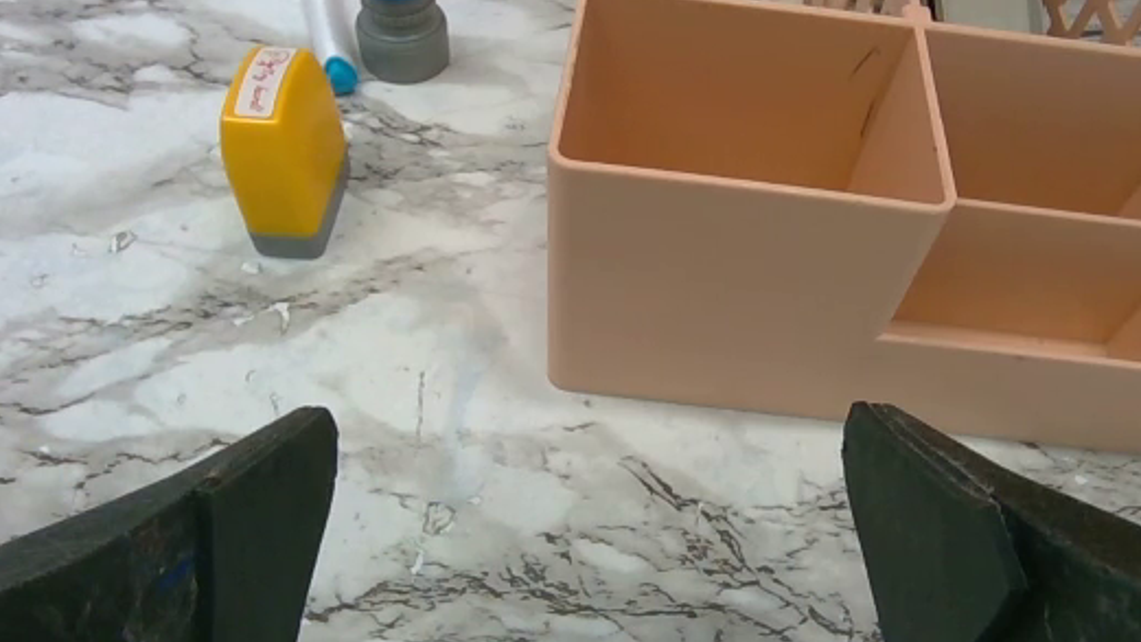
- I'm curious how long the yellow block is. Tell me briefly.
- I'd say 0.060 m.
